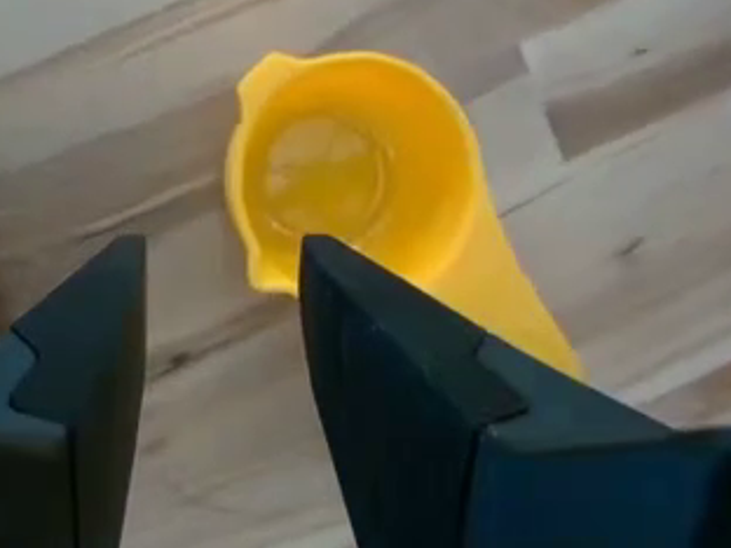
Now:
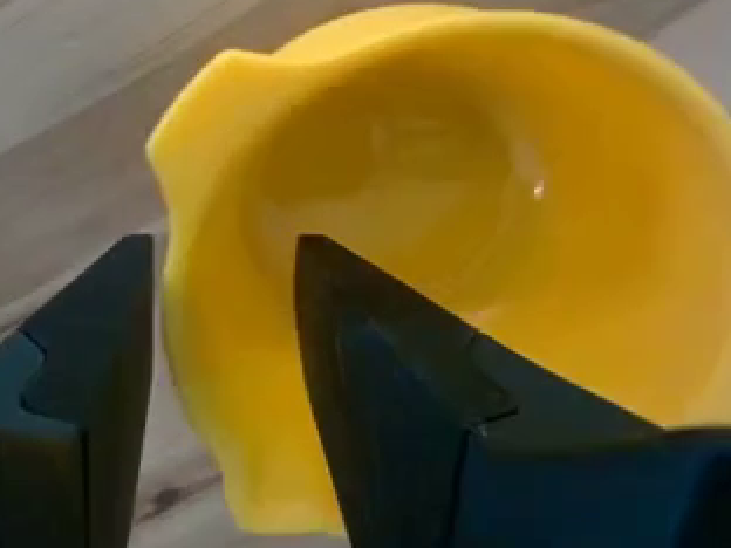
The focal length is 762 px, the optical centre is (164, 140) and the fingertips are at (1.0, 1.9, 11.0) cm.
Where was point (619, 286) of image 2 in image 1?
[425, 209]
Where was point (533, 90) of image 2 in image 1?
[388, 115]
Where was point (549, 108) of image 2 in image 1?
[395, 126]
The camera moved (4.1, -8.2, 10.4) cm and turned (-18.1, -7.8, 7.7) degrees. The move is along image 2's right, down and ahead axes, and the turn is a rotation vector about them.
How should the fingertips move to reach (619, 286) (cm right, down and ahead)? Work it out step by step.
Same point in image 1: (425, 209)
Lens distortion: small
Without the rotation = (425, 209) rotated by (18.1, 7.8, -7.7) degrees = (549, -85)
Parallax in y = -85 − 286 = -371 px
Pixels from centre = -85 − 140 = -225 px
Depth = (focal length × move down − pixels from centre × move ahead) ÷ parallax = (762 × (-8.2) − (-225) × 10.4) ÷ (-371) = (-6248.4 − (-2340)) ÷ (-371) = -3908.4 ÷ (-371) = 10.5 cm
Right of the camera = (x − centre x) × depth ÷ focal length = (619 − 164) × 10.5 ÷ 762 = 6.3 cm
Down from the camera = (y − centre y) × depth ÷ focal length = (286 − 140) × 10.5 ÷ 762 = 2.0 cm
Offset = (right, down, depth) − fingertips = (6.3, 2.0, 10.5) − (1.0, 1.9, 11.0) = (5.3, 0.1, -0.5) cm
Between the fingers? no
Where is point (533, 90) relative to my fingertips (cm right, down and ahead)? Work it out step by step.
Same point in image 1: (388, 115)
Lens distortion: small
Without the rotation = (388, 115) rotated by (18.1, 7.8, -7.7) degrees = (504, -188)
Parallax in y = -188 − 90 = -278 px
Pixels from centre = -188 − 140 = -328 px
Depth = (focal length × move down − pixels from centre × move ahead) ÷ parallax = (762 × (-8.2) − (-328) × 10.4) ÷ (-278) = (-6248.4 − (-3411.2)) ÷ (-278) = -2837.2 ÷ (-278) = 10.2 cm
Right of the camera = (x − centre x) × depth ÷ focal length = (533 − 164) × 10.2 ÷ 762 = 4.9 cm
Down from the camera = (y − centre y) × depth ÷ focal length = (90 − 140) × 10.2 ÷ 762 = -0.7 cm
Offset = (right, down, depth) − fingertips = (4.9, -0.7, 10.2) − (1.0, 1.9, 11.0) = (3.9, -2.6, -0.8) cm
Between the fingers? no
